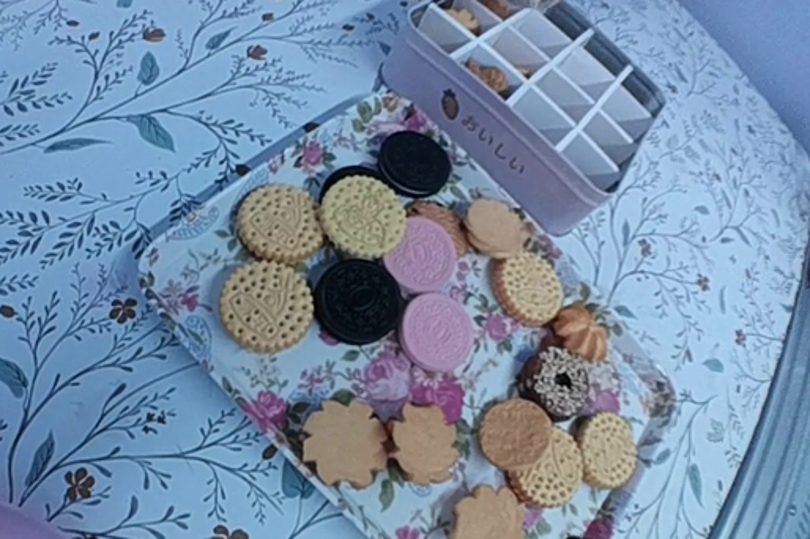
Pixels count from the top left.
grip width for the tan round cookie at (265, 309): 4.7 centimetres
closest between the pink divided box at (560, 137) and the tan round cookie at (265, 309): the tan round cookie
